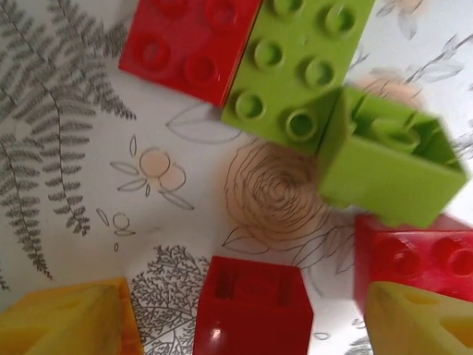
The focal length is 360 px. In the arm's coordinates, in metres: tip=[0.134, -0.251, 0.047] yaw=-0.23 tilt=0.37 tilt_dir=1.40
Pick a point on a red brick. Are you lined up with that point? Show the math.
Red brick: at (251, 326)
Where the gripper would land: (243, 294)
Error right in the image ~ 0.002 m
Error up in the image ~ -0.007 m
Image right, in the arm's axes = (cos(yaw), sin(yaw)) = (cos(-0.23), sin(-0.23)) = (0.974, -0.228)
Image up, in the arm's axes = (-sin(yaw), cos(yaw)) = (0.228, 0.974)
Move = error right * image right + error up * image up = 0.002 * (0.974, -0.228) + (-0.007) * (0.228, 0.974) = (0.000, -0.007) m
New position = tip + move = (0.134, -0.251) + (0.000, -0.007) = (0.134, -0.258) m
Distance to move = sqrt(0.000**2 + (-0.007)**2) = 0.007 m
Lined up (within 0.02 m)? 0.007 < 0.02, so yes
